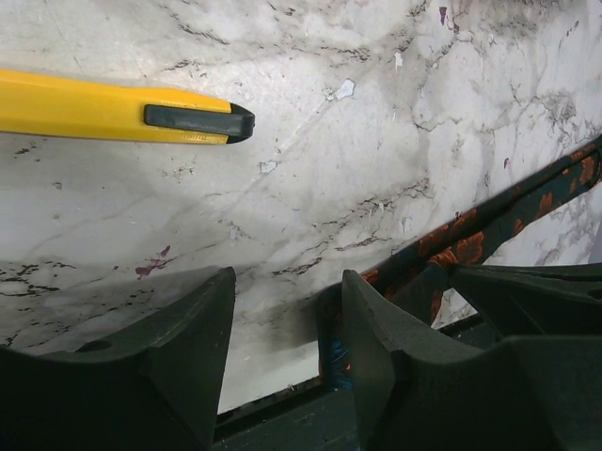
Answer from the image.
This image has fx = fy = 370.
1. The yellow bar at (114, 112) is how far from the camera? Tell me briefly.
Looks like 10.1 centimeters.
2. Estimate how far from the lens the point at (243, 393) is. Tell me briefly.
About 17.5 centimeters.
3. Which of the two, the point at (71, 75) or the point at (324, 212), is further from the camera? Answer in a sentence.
The point at (324, 212) is deeper.
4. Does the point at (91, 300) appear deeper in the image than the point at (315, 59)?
No.
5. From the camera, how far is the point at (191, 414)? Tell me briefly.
Maybe 9.1 centimeters.
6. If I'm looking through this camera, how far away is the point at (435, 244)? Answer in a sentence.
I'd estimate 25.1 centimeters.
